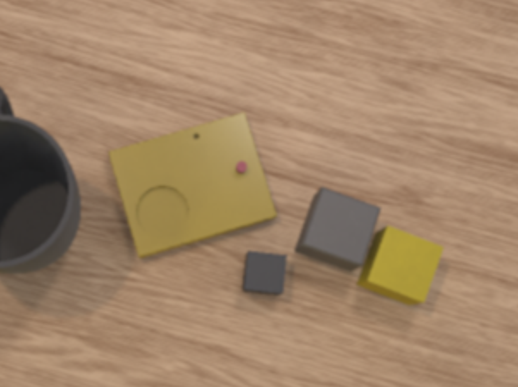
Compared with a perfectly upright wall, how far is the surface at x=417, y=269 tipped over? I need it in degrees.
roughly 90 deg
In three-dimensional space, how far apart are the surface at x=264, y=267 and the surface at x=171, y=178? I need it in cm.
roughly 9 cm
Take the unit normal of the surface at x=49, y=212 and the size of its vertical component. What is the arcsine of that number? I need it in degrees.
roughly 90 deg
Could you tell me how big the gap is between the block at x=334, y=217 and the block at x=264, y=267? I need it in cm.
roughly 1 cm
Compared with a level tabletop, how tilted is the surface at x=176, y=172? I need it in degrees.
roughly 0 deg
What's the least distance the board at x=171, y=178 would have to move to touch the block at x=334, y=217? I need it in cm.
roughly 2 cm
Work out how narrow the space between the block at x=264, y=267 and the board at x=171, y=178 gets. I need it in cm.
roughly 2 cm
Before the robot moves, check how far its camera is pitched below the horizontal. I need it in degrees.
roughly 79 deg
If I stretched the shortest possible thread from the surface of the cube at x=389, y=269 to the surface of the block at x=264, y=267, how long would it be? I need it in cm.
roughly 5 cm
